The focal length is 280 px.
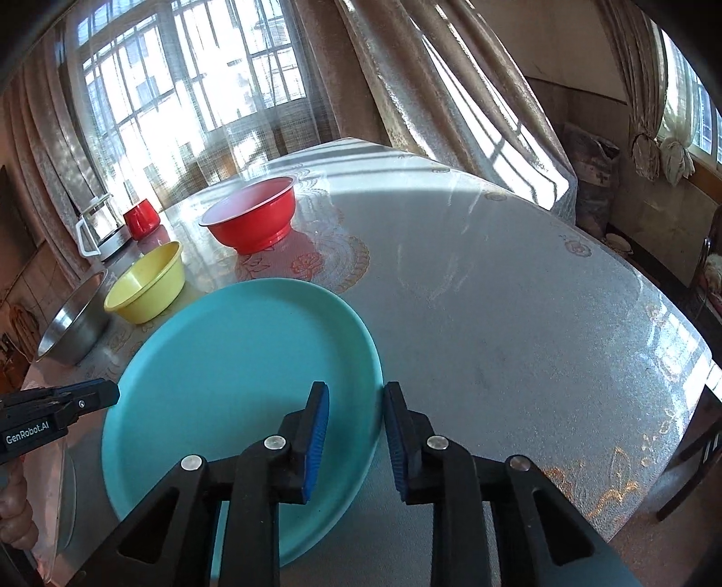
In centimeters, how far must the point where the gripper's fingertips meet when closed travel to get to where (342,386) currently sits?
1.1

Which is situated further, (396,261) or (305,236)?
(305,236)

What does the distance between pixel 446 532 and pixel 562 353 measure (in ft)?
0.43

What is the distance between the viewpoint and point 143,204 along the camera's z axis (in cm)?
49.5

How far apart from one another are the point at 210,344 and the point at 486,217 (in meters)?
0.27

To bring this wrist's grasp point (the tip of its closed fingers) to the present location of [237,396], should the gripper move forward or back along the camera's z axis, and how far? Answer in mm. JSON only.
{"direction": "forward", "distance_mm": 21}

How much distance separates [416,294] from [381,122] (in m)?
0.93

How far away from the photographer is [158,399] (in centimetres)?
15.6

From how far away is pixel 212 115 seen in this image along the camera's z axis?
0.77m

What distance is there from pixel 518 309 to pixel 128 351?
342mm

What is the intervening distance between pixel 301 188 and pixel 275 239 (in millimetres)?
182

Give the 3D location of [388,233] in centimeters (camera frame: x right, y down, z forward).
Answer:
(3.2, -7.6, 24.9)

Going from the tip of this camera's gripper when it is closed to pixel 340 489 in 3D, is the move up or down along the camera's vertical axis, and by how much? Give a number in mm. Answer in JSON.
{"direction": "down", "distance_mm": 33}

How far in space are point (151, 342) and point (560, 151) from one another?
1467 mm

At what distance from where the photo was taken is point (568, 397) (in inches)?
4.24

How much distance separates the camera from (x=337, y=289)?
0.671 feet

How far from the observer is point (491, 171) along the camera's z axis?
81.8 cm

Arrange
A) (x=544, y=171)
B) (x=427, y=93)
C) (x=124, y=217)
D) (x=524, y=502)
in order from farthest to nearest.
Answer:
1. (x=544, y=171)
2. (x=427, y=93)
3. (x=124, y=217)
4. (x=524, y=502)

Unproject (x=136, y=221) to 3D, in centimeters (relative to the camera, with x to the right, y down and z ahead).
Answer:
(-52.7, -22.7, 48.8)

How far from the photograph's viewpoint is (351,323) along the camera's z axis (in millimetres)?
157

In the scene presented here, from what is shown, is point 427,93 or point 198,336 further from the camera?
point 427,93

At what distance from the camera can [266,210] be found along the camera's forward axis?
0.24 meters

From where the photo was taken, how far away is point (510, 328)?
0.15 meters

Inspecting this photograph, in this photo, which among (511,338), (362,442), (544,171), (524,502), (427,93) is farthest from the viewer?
(544,171)

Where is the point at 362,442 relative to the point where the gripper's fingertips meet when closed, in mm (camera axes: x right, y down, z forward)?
(2, 17, -20)

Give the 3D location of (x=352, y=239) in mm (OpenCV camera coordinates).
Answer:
(-2, -70, 254)
